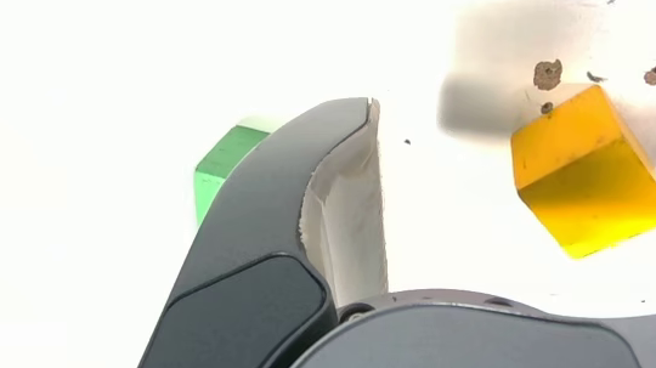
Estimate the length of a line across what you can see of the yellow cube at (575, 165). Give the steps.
Physical span ≈ 5.4 cm
Opposite edges: (545, 114), (621, 240)
Apparent span = sqrt((621 - 545)^2 + (240 - 114)^2) = 147 px
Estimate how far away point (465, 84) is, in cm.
19.1
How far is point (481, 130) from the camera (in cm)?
20.0
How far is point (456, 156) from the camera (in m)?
0.208
